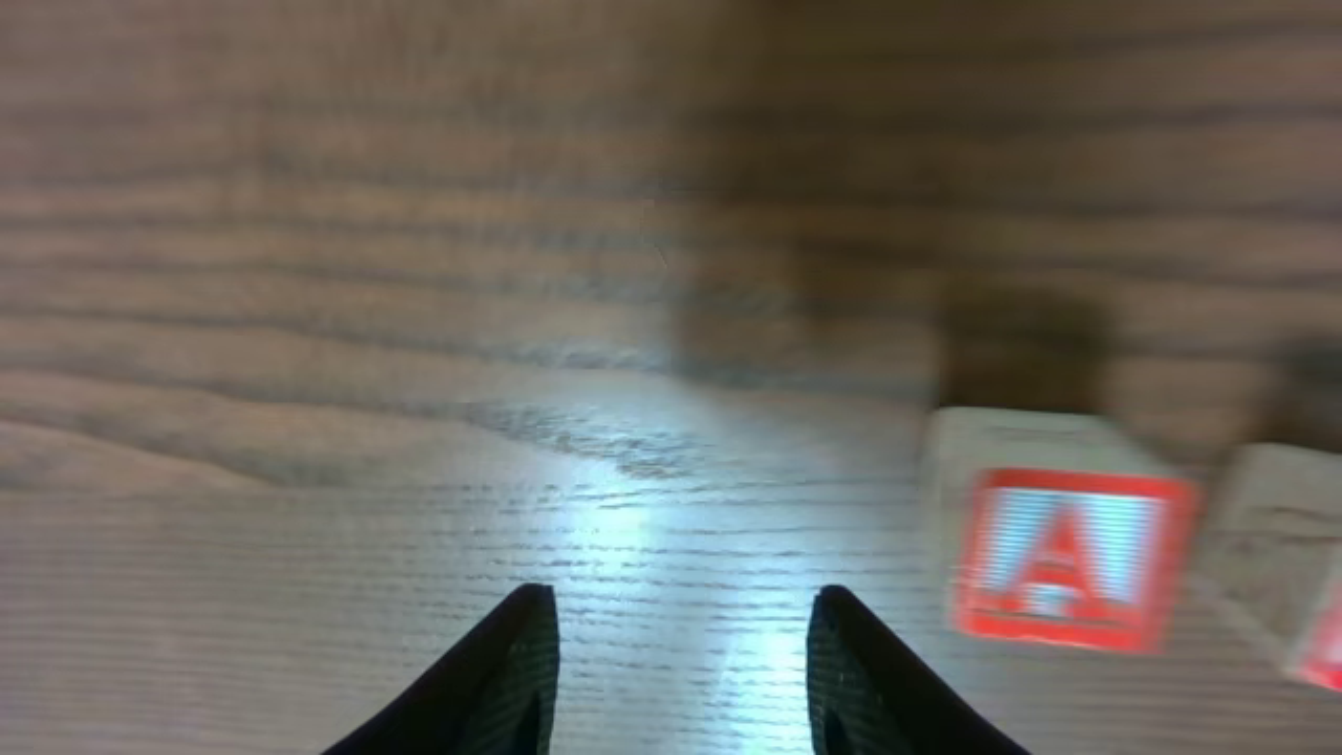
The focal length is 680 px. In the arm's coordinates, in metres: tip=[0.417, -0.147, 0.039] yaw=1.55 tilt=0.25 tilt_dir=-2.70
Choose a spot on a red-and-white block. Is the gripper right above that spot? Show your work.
Red-and-white block: at (1059, 512)
Going straight down, the gripper lands at: (698, 485)
Error right in the picture ~ 0.064 m
Error up in the picture ~ 0.005 m (measured in the arm's xy plane; from this camera angle, the point appears below the landing spot)
Picture right, in the arm's axes = (cos(yaw), sin(yaw)) = (cos(1.55), sin(1.55)) = (0.021, 1.000)
Picture up, in the arm's axes = (-sin(yaw), cos(yaw)) = (-1.000, 0.021)
Move = error right * picture right + error up * picture up = 0.064 * (0.021, 1.000) + 0.005 * (-1.000, 0.021) = (-0.004, 0.064) m
New position = tip + move = (0.417, -0.147) + (-0.004, 0.064) = (0.413, -0.083) m
Distance to move = sqrt((-0.004)**2 + 0.064**2) = 0.064 m
Lined up (within 0.02 m)? 0.064 >= 0.02, so no
